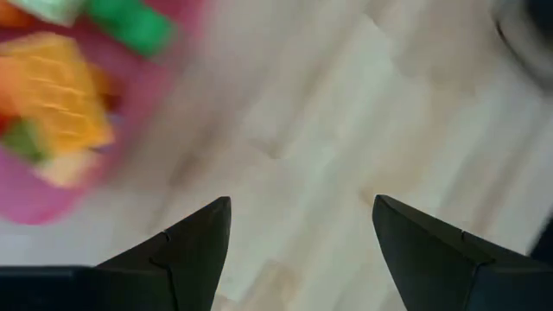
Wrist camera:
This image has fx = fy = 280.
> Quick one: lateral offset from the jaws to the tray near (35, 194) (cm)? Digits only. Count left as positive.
16
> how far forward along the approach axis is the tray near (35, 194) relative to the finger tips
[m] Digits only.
0.06
